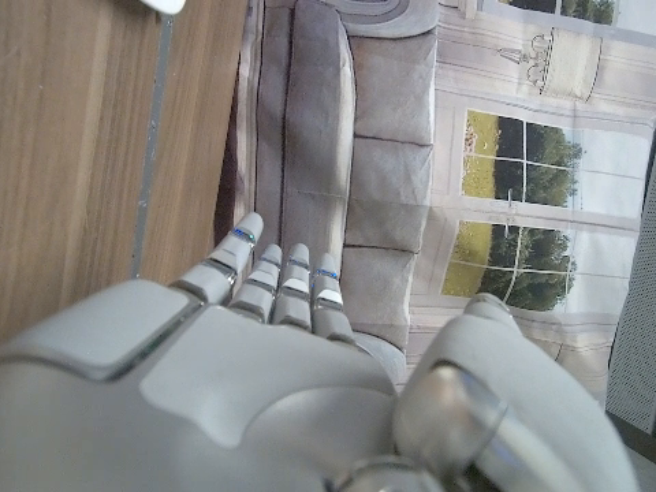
Relative to the camera, the point at (138, 263) sits at a depth of 30.3 centimeters.
The camera's distance to the point at (636, 436) comes out to 109.5 centimeters.
Seen from the camera, the point at (442, 321) lies at a depth of 61.2 centimeters.
The camera sees the point at (584, 297) at a depth of 59.8 centimeters.
